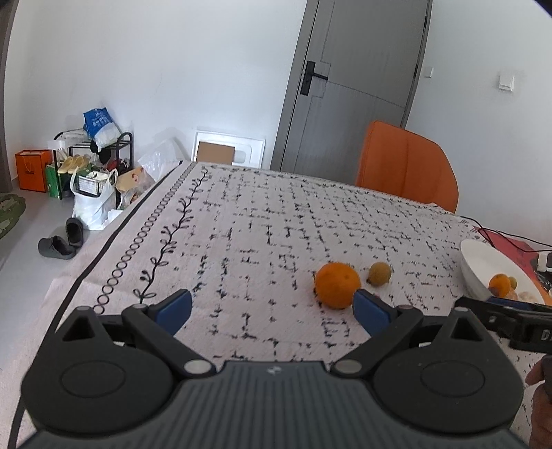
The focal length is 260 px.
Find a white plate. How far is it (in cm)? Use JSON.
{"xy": [483, 259], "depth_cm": 33.3}
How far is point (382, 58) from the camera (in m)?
1.33
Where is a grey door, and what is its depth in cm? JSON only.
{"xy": [359, 86], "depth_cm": 144.7}
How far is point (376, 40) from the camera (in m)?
1.26
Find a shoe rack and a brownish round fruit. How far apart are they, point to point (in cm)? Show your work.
Shoe rack: at (131, 151), depth: about 156.5 cm
Brownish round fruit: at (380, 274), depth: about 25.5 cm
Gap across the image: about 128.6 cm
Depth gap = 156.5 - 25.5 = 131.0 cm
Straight-line distance = sqrt(gap across the image^2 + depth gap^2) = sqrt(128.6^2 + 131.0^2) = 183.6 cm
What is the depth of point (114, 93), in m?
1.35
